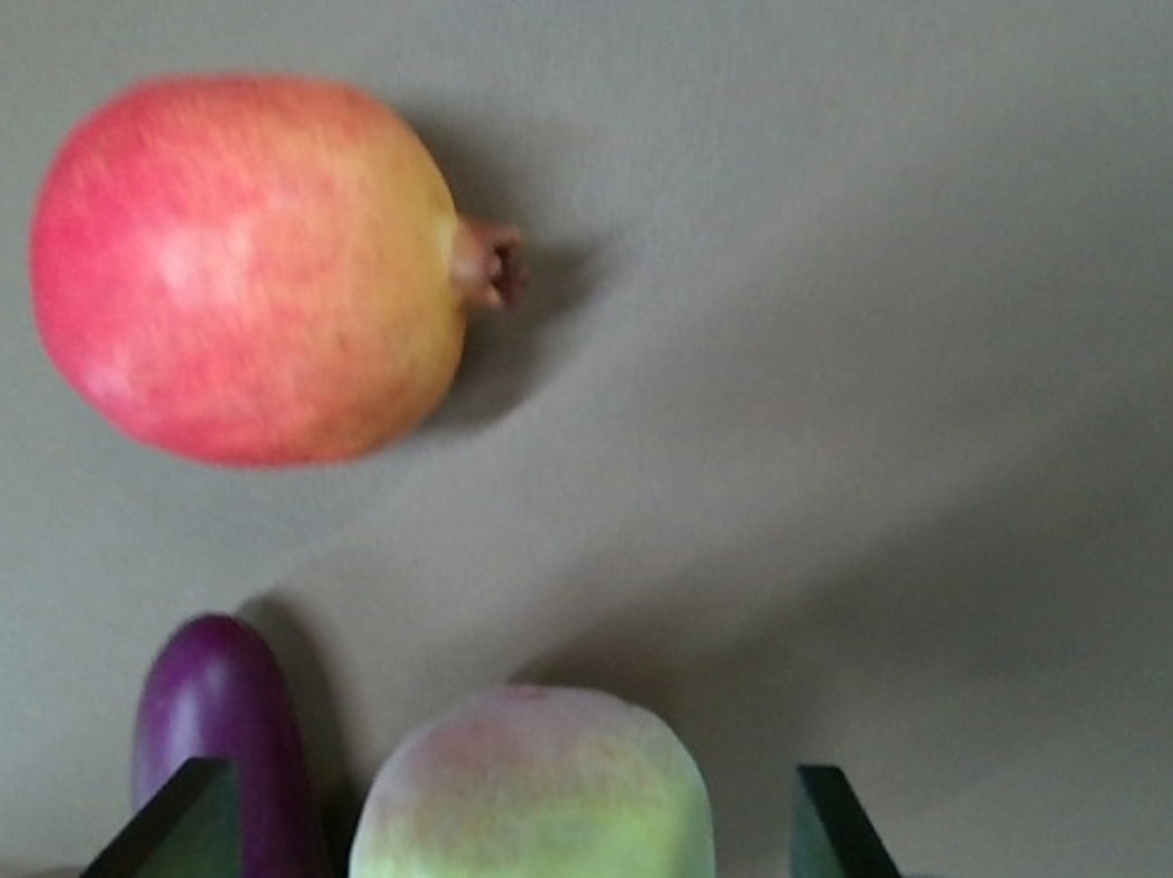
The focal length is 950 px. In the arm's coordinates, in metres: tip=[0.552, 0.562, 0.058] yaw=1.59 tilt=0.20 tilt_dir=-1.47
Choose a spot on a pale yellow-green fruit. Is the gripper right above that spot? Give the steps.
Pale yellow-green fruit: at (533, 862)
Spot straight below the gripper: (532, 763)
Gap right in the image: about 0.003 m
Gap up in the image: about -0.011 m
Image right, in the arm's axes = (cos(yaw), sin(yaw)) = (cos(1.59), sin(1.59)) = (-0.019, 1.000)
Image up, in the arm's axes = (-sin(yaw), cos(yaw)) = (-1.000, -0.019)
Move = gap right * image right + gap up * image up = 0.003 * (-0.019, 1.000) + (-0.011) * (-1.000, -0.019) = (0.011, 0.003) m
Target = tip + move = (0.552, 0.562) + (0.011, 0.003) = (0.563, 0.565) m
Length of the move = sqrt(0.011^2 + 0.003^2) = 0.011 m
Lined up (within 0.02 m)? 0.011 < 0.02, so yes
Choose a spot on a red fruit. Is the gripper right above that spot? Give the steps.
Red fruit: at (261, 273)
Spot straight below the gripper: (532, 763)
Gap right in the image: about -0.038 m
Gap up in the image: about 0.088 m
Image right, in the arm's axes = (cos(yaw), sin(yaw)) = (cos(1.59), sin(1.59)) = (-0.019, 1.000)
Image up, in the arm's axes = (-sin(yaw), cos(yaw)) = (-1.000, -0.019)
Move = gap right * image right + gap up * image up = -0.038 * (-0.019, 1.000) + 0.088 * (-1.000, -0.019) = (-0.087, -0.040) m
Target = tip + move = (0.552, 0.562) + (-0.087, -0.040) = (0.465, 0.522) m
Length of the move = sqrt((-0.087)^2 + (-0.040)^2) = 0.096 m
Lined up (within 0.02 m)? 0.096 >= 0.02, so no
